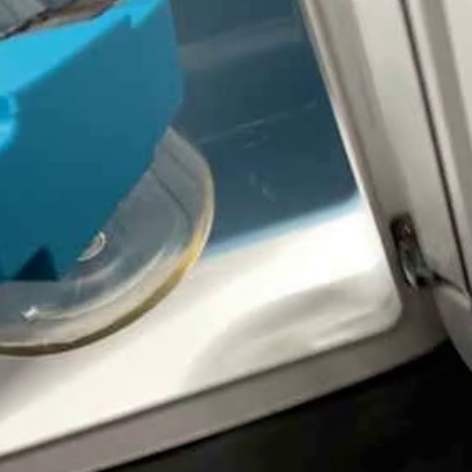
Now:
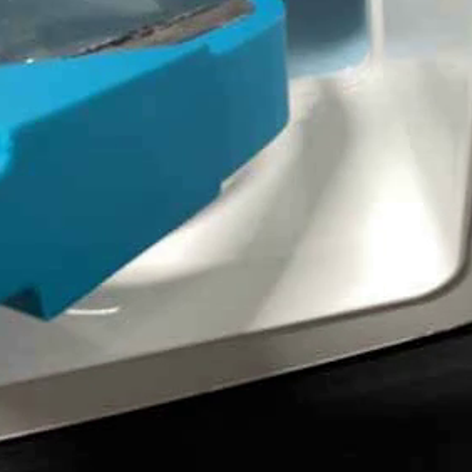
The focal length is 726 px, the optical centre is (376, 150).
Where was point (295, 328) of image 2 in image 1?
[316, 356]
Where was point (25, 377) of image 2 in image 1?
[173, 397]
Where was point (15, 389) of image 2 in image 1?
[169, 405]
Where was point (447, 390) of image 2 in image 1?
[417, 393]
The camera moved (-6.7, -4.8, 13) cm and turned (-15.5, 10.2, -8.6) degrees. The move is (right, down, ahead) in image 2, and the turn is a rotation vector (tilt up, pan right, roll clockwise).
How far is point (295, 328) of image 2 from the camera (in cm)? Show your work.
In image 1: (316, 356)
Lens distortion: small
With the camera's turn undone = (316, 356) rotated by (15.5, -10.2, 8.6) degrees = (171, 137)
Shift in y = 137 − 328 = -191 px
Pixels from centre = 137 − 150 = -13 px
Depth = (focal length × move down − pixels from centre × move ahead) / shift = (726 × (-4.8) − (-13) × 13) / (-191) = (-3484.8 − (-169)) / (-191) = -3315.8 / (-191) = 17.4 cm
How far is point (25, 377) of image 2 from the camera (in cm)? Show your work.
In image 1: (173, 397)
Lens distortion: too large to triangulate
Depth by eye ≈ 16.5 cm
